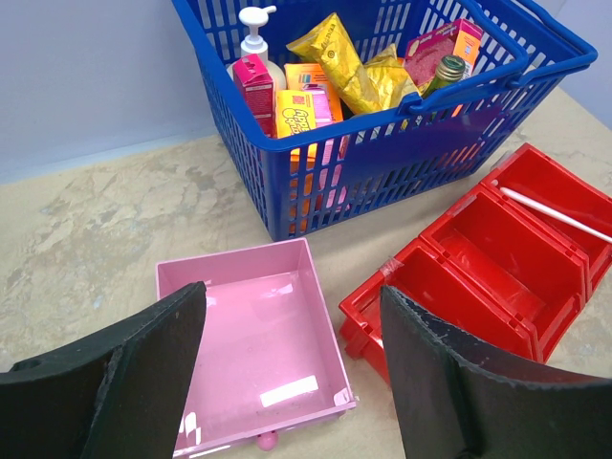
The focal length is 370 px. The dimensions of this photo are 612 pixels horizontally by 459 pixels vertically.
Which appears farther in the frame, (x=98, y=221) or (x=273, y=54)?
(x=273, y=54)

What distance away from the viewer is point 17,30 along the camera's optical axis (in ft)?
1.265

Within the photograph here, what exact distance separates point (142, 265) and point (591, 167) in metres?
0.691

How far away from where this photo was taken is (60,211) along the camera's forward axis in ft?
1.495

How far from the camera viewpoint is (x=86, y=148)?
1.677ft

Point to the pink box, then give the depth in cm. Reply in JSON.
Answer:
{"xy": [258, 344], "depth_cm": 38.8}

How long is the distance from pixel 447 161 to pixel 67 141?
50.2cm

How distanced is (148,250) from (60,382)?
0.408 m

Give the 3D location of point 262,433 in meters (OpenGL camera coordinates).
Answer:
(-0.038, -0.155, -0.285)

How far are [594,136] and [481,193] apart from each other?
38.5 cm

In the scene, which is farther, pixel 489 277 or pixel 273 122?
pixel 489 277

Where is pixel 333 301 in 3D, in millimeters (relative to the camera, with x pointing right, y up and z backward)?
(24, -79, -428)

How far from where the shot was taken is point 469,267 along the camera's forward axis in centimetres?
47.1

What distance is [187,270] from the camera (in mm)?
374

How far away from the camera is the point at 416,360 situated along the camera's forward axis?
100mm

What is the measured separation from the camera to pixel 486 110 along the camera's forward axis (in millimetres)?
393

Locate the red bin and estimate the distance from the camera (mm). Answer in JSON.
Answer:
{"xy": [497, 277], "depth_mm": 466}

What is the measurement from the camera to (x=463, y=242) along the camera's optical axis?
490mm

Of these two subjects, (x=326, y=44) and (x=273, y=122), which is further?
(x=326, y=44)
